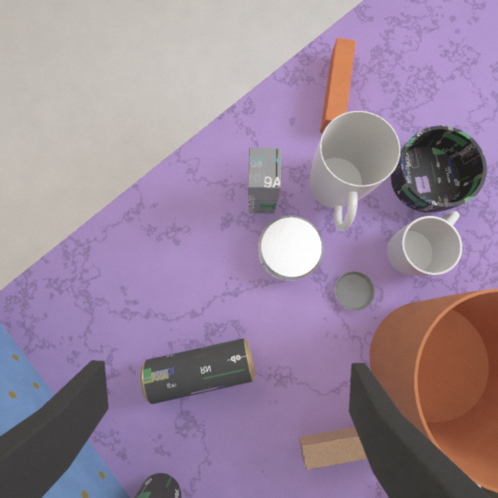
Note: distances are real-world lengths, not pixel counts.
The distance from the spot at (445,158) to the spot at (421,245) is 5.2 inches.
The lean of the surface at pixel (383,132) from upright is 0 degrees.
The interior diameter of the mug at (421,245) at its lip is 2.7 inches.
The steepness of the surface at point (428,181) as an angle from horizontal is 0 degrees.
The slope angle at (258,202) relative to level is 90 degrees.
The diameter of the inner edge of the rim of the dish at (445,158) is 3.9 inches.
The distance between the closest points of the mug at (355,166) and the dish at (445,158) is 1.3 inches.
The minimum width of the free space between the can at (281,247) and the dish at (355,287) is 1.3 inches.
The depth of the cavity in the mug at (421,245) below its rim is 2.3 inches.
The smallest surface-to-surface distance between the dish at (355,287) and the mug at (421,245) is 1.5 inches.
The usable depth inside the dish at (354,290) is 0.3 inches.
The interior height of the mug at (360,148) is 4.4 inches.
